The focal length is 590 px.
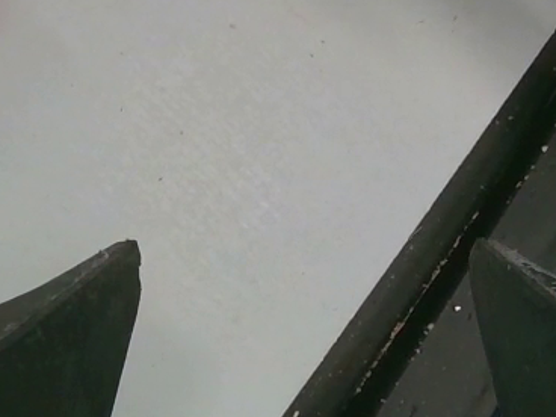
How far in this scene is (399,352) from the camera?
28.7cm

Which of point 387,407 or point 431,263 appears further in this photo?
point 431,263

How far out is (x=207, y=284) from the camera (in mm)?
254

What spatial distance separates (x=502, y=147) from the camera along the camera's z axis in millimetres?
335

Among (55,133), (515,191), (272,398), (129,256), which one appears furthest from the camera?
(515,191)

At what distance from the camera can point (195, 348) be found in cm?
24.9

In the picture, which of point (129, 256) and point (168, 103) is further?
point (168, 103)

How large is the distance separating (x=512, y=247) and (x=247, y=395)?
167 millimetres

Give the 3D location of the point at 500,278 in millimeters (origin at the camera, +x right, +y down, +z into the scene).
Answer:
(48, 15, 125)

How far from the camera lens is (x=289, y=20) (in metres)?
0.287

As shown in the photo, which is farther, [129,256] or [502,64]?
[502,64]

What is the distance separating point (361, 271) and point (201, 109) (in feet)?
0.352

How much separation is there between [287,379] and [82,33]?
0.172 metres

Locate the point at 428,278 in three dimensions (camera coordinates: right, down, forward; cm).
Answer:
(7.7, 3.6, 30.0)

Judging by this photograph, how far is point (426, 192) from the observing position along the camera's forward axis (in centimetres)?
30.6

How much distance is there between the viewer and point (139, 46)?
25.5cm

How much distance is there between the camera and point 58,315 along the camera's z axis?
0.105 meters

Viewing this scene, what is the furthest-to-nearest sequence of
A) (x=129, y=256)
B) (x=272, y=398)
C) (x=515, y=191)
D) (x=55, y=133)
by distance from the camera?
1. (x=515, y=191)
2. (x=272, y=398)
3. (x=55, y=133)
4. (x=129, y=256)

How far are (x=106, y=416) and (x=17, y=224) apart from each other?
122 millimetres

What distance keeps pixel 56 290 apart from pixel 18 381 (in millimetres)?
24

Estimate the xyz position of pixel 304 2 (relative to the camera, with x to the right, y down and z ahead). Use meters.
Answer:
(0.013, -0.103, 0.291)

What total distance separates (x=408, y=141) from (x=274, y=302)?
11.2 centimetres

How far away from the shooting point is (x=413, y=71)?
0.313 meters
